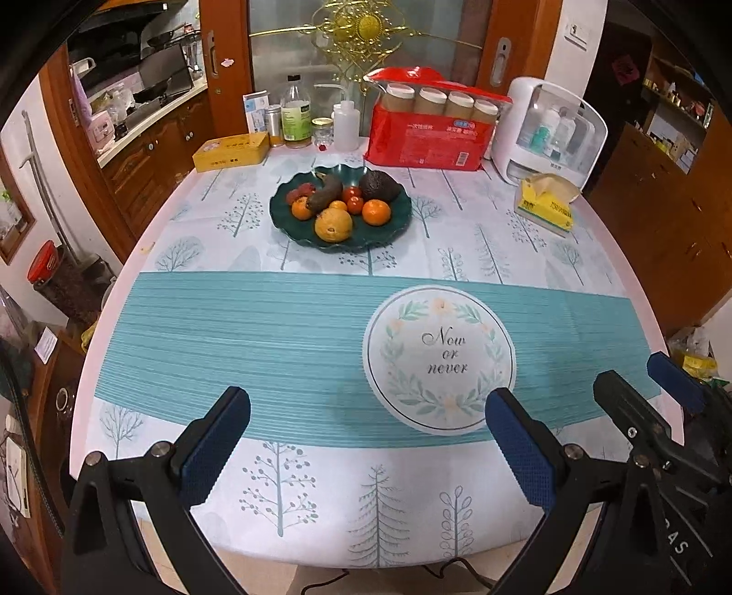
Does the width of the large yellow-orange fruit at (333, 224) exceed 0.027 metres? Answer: yes
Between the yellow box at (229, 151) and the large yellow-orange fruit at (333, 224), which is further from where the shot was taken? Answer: the yellow box
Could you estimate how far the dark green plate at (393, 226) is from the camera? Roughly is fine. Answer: 0.44 metres
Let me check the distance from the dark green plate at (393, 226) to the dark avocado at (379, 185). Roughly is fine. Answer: 0.08 metres
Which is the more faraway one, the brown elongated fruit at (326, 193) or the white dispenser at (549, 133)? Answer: the white dispenser
